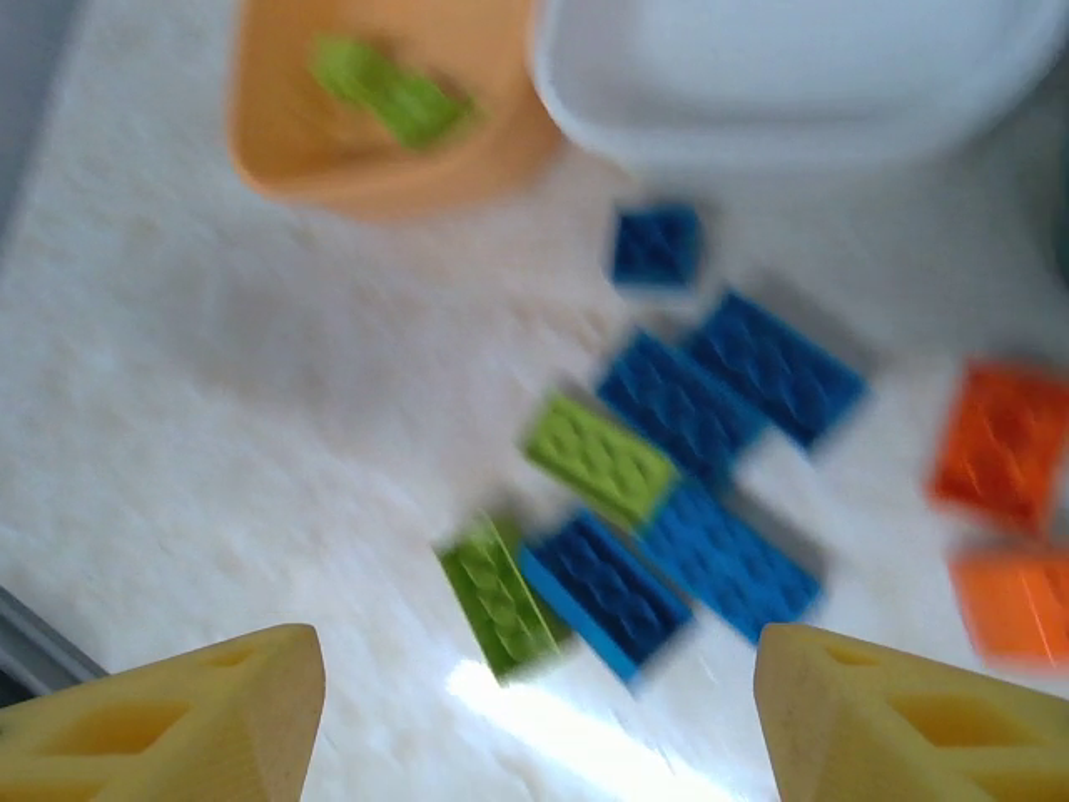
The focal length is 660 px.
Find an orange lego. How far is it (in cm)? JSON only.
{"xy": [999, 460], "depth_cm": 20.3}
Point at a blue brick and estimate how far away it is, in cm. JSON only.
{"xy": [585, 575], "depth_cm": 25.0}
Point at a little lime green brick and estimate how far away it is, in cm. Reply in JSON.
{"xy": [607, 463], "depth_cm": 26.6}
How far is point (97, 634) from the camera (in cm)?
40.4
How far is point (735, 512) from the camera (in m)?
0.254
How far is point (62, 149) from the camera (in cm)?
49.4
